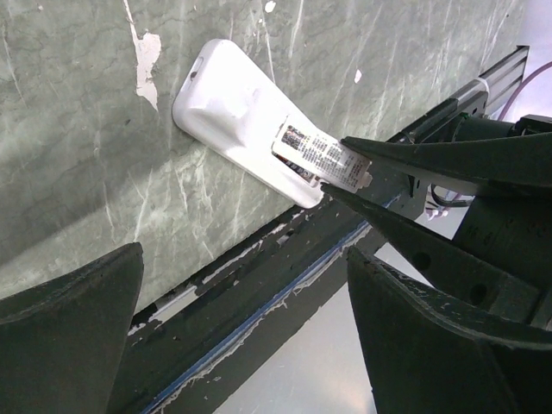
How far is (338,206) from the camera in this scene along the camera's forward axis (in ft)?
1.075

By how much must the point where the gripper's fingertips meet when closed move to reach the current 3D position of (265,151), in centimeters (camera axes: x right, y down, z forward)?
(0.7, -4.9, 6.0)

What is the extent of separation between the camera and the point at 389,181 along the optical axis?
38.4 centimetres

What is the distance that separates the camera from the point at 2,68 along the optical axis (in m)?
0.127

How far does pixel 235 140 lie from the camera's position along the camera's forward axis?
0.640ft

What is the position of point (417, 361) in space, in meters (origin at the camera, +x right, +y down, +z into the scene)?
(0.032, 0.035, 0.084)

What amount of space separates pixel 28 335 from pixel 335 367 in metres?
0.414

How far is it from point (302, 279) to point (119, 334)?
0.676 ft

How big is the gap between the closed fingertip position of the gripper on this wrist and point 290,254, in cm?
15.0

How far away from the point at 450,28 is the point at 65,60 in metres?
0.376

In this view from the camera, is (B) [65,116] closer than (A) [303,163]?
Yes

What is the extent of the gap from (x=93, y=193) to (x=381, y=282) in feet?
0.427

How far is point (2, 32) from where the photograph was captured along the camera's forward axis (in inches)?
4.89

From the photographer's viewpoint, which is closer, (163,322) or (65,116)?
(65,116)

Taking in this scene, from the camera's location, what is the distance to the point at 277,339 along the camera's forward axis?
1.029ft

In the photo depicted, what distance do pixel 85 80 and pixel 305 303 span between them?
248mm

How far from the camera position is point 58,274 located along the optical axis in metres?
0.165

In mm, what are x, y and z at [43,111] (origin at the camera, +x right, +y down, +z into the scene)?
(-91, -37, 141)

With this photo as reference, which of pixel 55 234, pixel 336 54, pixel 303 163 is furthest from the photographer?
pixel 336 54

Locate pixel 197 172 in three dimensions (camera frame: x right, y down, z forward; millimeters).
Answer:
(-43, -19, 206)

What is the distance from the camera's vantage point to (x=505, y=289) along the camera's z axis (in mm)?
125

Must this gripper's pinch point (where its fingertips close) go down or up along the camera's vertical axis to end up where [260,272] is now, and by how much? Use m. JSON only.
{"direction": "down", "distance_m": 0.030}

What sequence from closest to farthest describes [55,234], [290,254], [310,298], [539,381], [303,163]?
[539,381] < [55,234] < [303,163] < [290,254] < [310,298]

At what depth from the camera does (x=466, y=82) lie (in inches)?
18.27

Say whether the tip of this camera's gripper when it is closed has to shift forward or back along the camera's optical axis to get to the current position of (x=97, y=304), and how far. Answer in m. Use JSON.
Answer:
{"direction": "back", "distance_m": 0.044}

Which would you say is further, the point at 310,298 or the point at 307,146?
the point at 310,298
